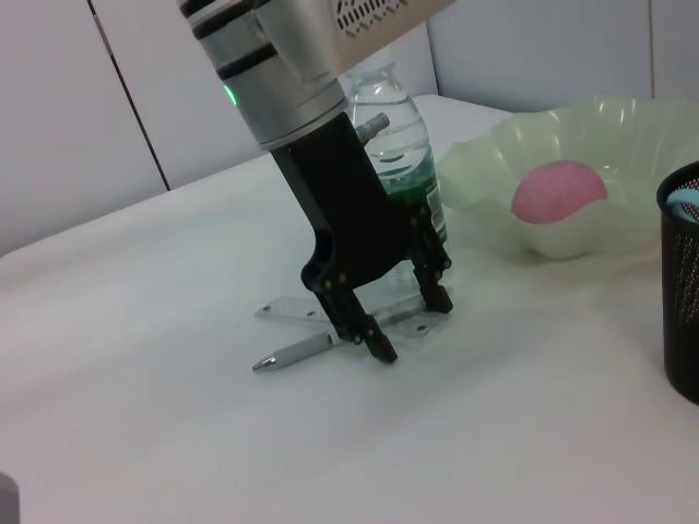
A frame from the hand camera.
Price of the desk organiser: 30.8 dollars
Estimate how far from the lens the bottle at (395, 143) is. Report lengths in inches.
17.5 inches from the camera.
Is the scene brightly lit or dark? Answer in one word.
Bright
depth from camera for the pen at (296, 349)
Report lengths in inches.
Approximately 17.7 inches.
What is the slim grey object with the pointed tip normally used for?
Writing
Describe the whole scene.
A robot arm with a black gripper reaches down over a pen and a clear ruler on a white table. Behind it stands a clear bottle with a green label, and to the right are a pale green wavy-edged bowl holding a pink object and a black mesh holder. Plain light-coloured panels form the background.
Let me know the depth of the peach at (559, 191). Report lengths in inches.
That's 18.2 inches.
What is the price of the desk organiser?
30.8 dollars
Along the viewing direction, how far away is the pale green fruit plate at (623, 121), in inches?
I'd say 22.0 inches.
